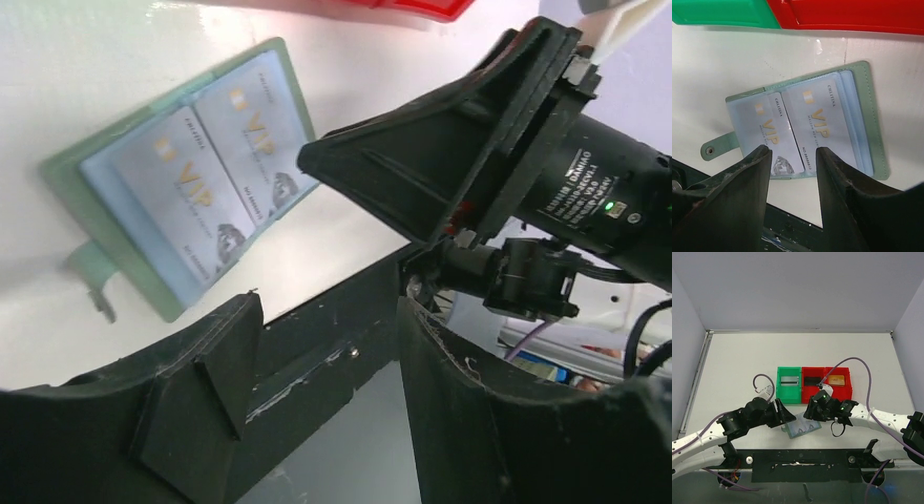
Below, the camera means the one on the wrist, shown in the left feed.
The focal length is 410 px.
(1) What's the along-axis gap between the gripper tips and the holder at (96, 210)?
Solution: 5.9 centimetres more.
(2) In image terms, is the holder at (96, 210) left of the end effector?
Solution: yes
